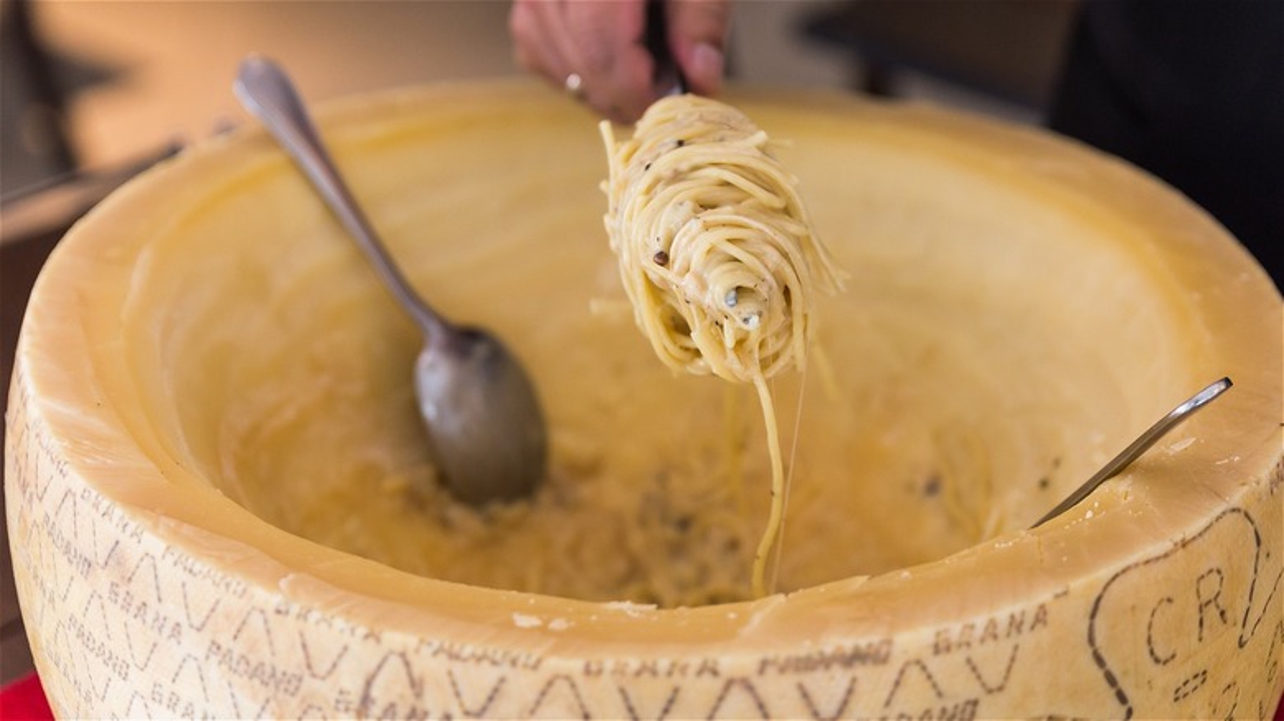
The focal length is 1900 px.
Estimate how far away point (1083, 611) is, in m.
0.49
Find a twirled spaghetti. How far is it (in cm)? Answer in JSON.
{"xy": [716, 254], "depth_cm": 57.3}
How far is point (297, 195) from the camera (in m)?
0.67
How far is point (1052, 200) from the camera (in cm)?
64.4
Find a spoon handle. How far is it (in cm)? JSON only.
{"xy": [323, 172], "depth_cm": 66.5}
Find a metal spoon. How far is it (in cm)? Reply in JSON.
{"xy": [451, 353], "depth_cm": 68.1}
